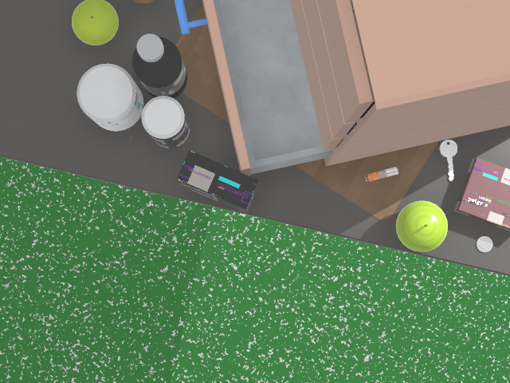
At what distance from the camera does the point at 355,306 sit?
94.72 inches

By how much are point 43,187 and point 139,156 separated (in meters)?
0.972

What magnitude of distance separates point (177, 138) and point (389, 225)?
312 mm

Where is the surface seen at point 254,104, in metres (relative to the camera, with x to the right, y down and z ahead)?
(-0.001, -0.116, 1.489)

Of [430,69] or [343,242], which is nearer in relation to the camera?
[430,69]

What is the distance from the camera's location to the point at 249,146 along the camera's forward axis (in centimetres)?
137.5

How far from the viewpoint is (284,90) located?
1.490 m

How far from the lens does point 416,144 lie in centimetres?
145.1

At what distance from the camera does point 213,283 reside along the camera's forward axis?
240.7 centimetres

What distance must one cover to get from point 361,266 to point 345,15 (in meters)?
1.538

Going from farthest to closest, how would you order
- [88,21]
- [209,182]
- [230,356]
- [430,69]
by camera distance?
[230,356]
[88,21]
[209,182]
[430,69]

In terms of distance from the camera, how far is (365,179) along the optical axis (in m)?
1.492

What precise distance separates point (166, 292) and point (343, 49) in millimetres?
1528

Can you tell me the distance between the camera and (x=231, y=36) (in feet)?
4.900

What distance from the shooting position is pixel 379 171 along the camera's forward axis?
148.6 cm

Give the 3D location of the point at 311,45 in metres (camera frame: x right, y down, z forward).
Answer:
(0.061, -0.158, 1.208)
